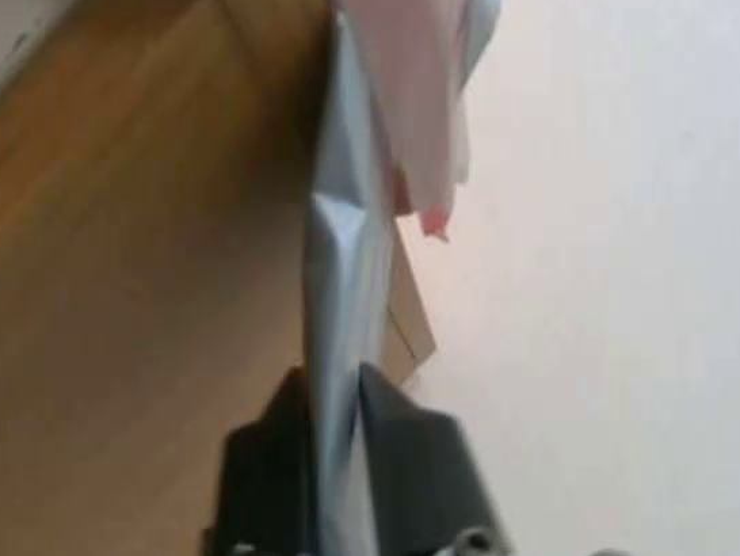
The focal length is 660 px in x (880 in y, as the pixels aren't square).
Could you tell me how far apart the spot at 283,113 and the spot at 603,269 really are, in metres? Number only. 0.311
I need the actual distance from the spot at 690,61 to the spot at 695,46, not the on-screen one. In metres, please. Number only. 0.007
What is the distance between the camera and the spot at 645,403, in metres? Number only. 0.379
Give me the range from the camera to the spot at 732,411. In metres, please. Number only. 0.373
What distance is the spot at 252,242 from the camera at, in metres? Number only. 0.133
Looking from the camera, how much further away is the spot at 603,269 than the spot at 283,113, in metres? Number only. 0.274
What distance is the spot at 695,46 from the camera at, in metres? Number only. 0.405
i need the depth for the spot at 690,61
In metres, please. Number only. 0.404
